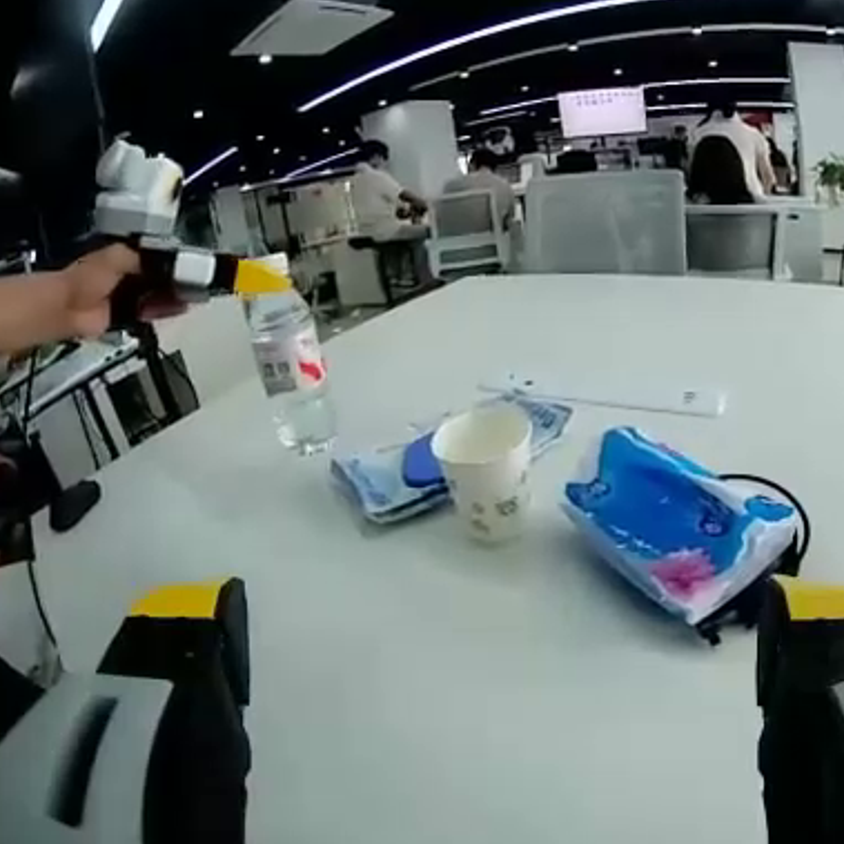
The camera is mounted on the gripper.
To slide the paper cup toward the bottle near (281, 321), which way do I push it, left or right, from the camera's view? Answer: Left.
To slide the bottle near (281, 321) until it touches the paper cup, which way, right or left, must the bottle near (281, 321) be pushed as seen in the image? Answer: Right.
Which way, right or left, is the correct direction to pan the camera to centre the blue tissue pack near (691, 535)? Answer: Right.
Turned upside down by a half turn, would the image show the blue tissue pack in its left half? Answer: Yes.
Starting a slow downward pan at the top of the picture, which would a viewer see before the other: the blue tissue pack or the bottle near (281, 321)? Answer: The bottle.
